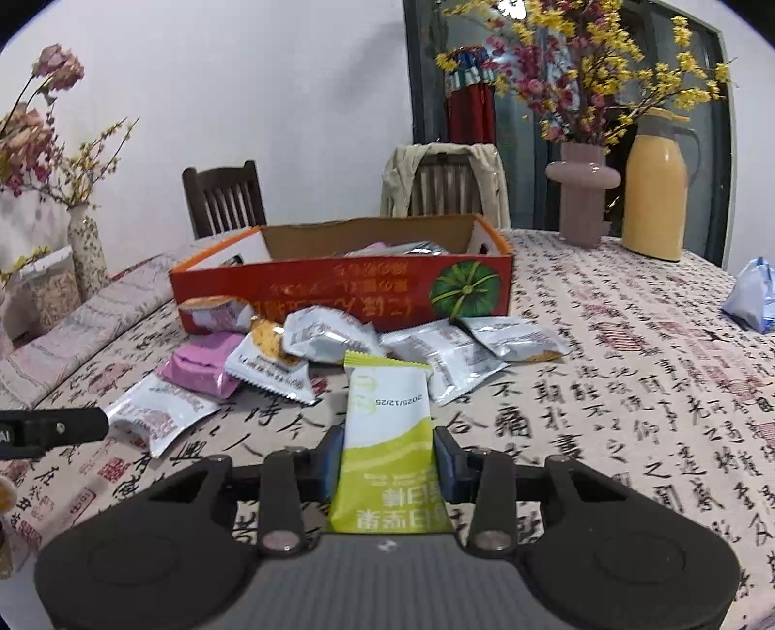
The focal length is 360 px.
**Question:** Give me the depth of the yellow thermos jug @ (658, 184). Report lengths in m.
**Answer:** 0.483 m

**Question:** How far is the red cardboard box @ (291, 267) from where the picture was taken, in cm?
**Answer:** 28.9 cm

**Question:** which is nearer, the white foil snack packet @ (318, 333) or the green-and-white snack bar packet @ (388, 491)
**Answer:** the green-and-white snack bar packet

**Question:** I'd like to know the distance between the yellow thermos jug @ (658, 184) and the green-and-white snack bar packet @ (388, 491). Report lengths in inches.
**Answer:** 28.4 in

